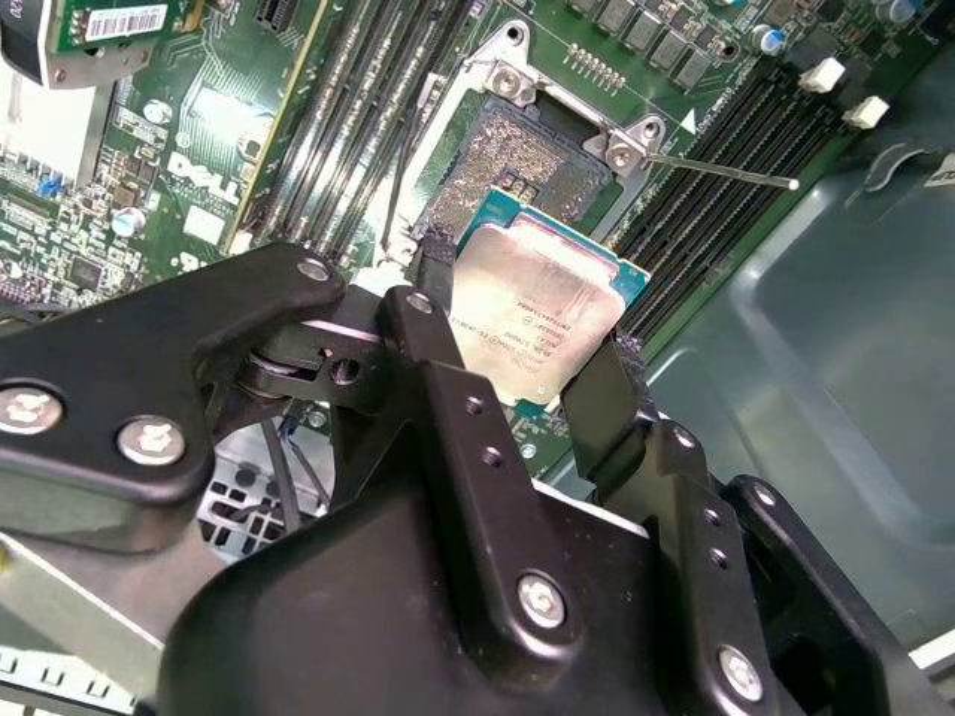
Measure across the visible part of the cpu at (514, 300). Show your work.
Actual span ≈ 4.1 cm
Edge pixels: (454, 265), (596, 348)
Apparent span = √((596 - 454)² + (348 - 265)²) = 164 px
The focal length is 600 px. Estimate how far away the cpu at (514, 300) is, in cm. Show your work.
Depth = focal length × actual span / apparent span = 600 × 4.1 / 164 = 15.0 cm
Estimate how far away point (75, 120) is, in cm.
19.6
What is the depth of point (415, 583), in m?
0.064
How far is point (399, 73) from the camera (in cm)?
19.2
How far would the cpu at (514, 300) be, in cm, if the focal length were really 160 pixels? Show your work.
Depth = focal length × actual span / apparent span = 160 × 4.1 / 164 = 4.0 cm
